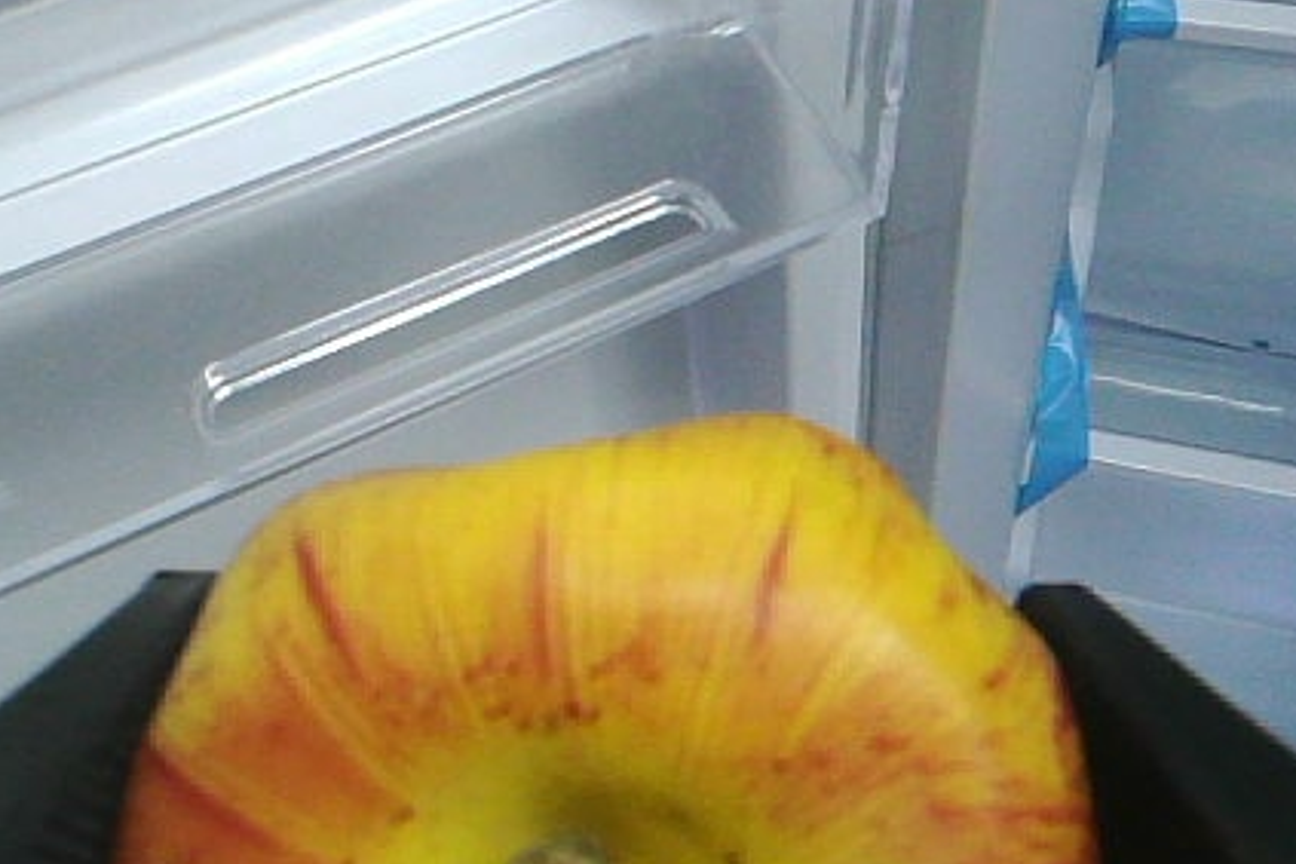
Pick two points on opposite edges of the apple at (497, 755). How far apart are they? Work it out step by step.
Physical span ≈ 5.8 cm
Endpoints: (139, 755), (1080, 755)
Apparent span = 1080 − 139 = 941 px
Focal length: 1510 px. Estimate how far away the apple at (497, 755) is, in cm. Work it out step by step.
Depth = focal length × physical span / apparent span = 1510 × 5.8 / 941 = 9.3 cm
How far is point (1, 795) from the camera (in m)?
0.084
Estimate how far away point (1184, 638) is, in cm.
109.3
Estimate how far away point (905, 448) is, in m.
0.425
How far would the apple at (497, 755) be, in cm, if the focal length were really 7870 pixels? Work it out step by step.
Depth = focal length × physical span / apparent span = 7870 × 5.8 / 941 = 48.5 cm
